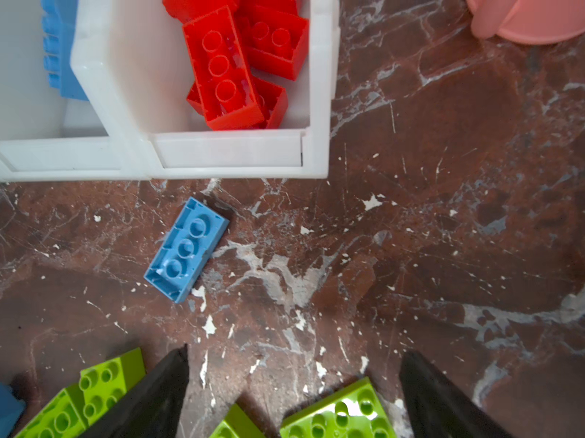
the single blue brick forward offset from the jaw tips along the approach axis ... 0.092m
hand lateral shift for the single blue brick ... 0.075m left
